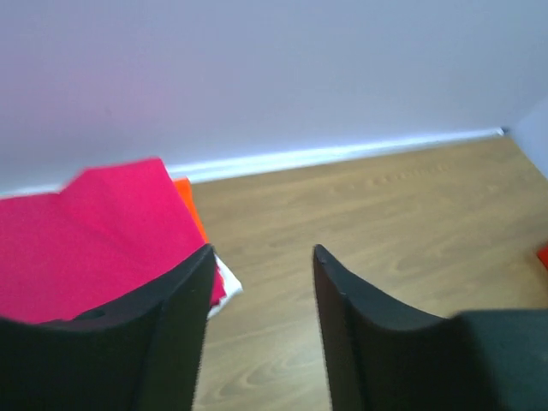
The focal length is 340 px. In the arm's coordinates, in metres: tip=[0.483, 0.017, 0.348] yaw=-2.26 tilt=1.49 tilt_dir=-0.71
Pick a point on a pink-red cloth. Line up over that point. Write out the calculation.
Pink-red cloth: at (80, 246)
Spot straight below the gripper: (205, 372)
Gap right in the image ≈ -0.161 m
Gap up in the image ≈ 0.114 m
Image right, in the arm's axes = (cos(yaw), sin(yaw)) = (cos(-2.26), sin(-2.26)) = (-0.636, -0.772)
Image up, in the arm's axes = (-sin(yaw), cos(yaw)) = (0.772, -0.636)
Move = gap right × image right + gap up × image up = -0.161 × (-0.636, -0.772) + 0.114 × (0.772, -0.636) = (0.190, 0.052) m
New position = tip + move = (0.483, 0.017) + (0.190, 0.052) = (0.673, 0.069) m
Distance to move = √(0.190² + 0.052²) = 0.197 m
Lined up before moving (within 0.02 m)? 0.197 ≥ 0.02, so no
